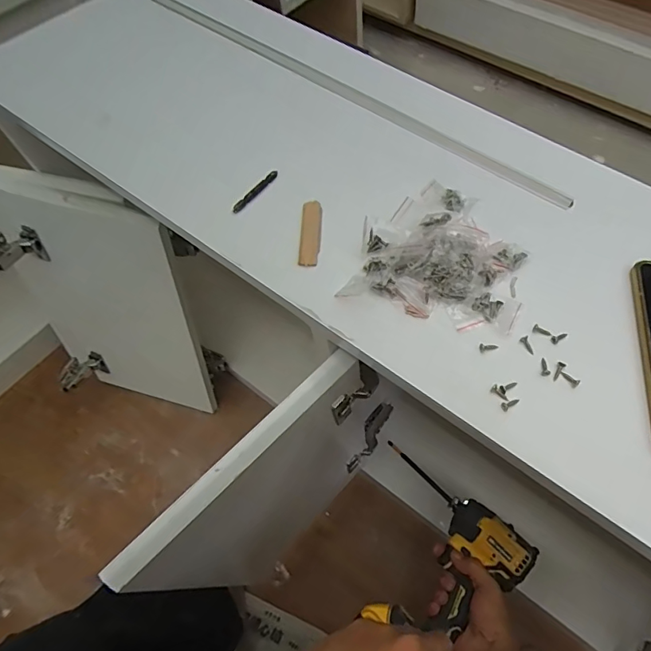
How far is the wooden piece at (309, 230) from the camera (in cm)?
42.0
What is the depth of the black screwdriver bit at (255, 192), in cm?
44.2
